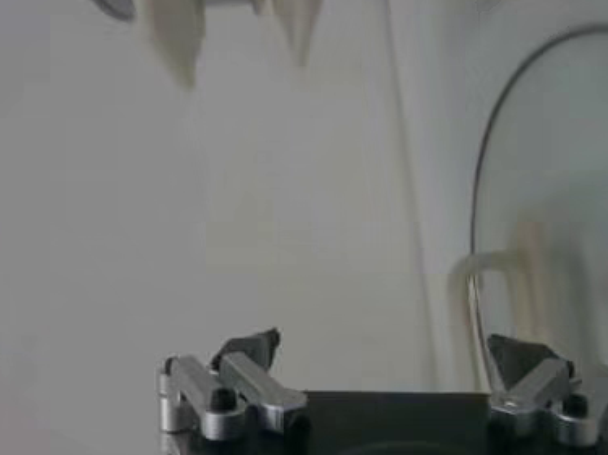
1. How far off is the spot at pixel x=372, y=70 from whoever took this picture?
Close to 21.9 in.
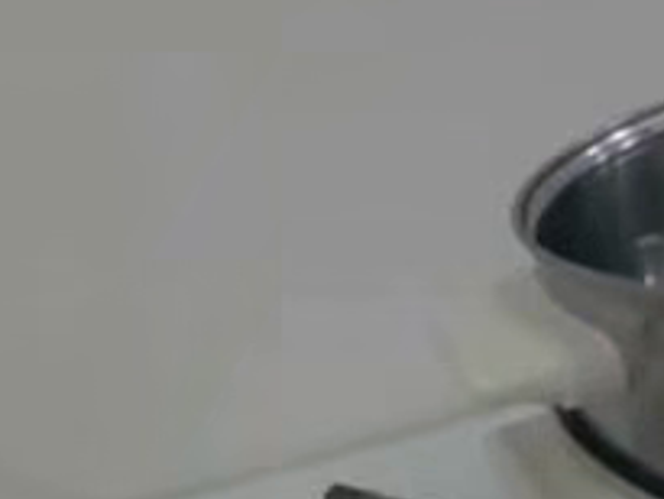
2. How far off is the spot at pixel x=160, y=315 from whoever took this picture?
Close to 28.1 in.
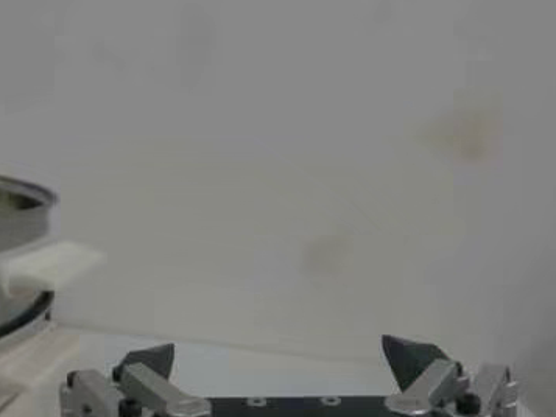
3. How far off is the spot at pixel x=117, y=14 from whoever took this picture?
Close to 25.2 in.
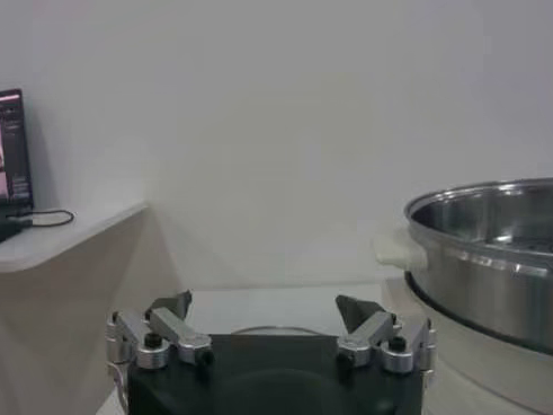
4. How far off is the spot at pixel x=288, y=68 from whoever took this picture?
Close to 26.6 in.
